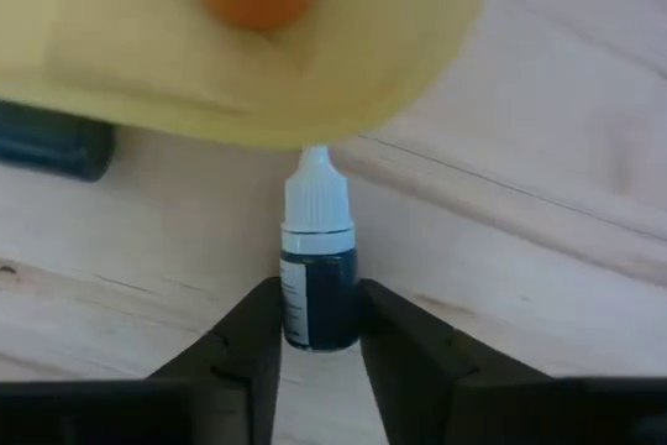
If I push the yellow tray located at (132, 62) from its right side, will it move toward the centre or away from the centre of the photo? away from the centre
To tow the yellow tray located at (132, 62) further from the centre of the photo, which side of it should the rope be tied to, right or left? left
